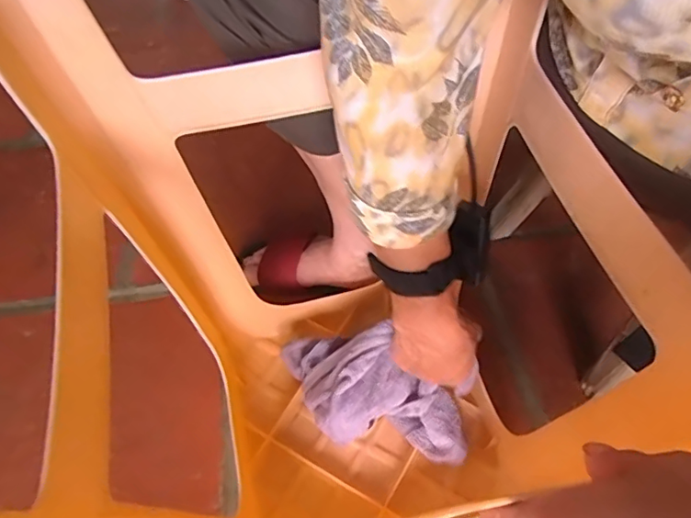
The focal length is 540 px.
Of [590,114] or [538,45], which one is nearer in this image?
[590,114]

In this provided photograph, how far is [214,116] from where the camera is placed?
1.366 ft

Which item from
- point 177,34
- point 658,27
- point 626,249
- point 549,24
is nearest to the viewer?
point 658,27

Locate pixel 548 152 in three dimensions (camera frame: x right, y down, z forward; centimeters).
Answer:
(14.1, -7.4, 37.6)

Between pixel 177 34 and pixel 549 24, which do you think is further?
pixel 177 34

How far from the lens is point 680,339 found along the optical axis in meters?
0.294

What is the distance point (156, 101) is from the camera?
15.50 inches

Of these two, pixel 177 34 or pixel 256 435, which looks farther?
pixel 177 34

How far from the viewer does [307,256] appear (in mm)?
674

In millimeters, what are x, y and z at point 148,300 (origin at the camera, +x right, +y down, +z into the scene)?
(-264, 56, 726)

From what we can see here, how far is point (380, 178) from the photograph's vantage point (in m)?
0.352

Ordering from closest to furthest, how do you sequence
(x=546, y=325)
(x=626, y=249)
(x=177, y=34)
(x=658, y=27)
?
(x=658, y=27), (x=626, y=249), (x=546, y=325), (x=177, y=34)

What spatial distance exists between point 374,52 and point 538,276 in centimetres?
49.7

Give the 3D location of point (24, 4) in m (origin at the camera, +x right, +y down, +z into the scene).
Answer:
(-0.192, -0.153, 0.324)

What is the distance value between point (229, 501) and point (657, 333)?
44.6 cm

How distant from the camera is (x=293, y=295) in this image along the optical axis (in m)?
0.666

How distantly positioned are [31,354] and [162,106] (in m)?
0.456

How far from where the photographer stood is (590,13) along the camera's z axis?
22.5 cm

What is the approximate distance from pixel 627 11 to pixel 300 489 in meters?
0.515

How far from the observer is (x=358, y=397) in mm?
540

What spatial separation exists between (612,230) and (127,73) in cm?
33.7

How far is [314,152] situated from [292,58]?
0.492 ft

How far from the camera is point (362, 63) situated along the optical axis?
0.300 metres
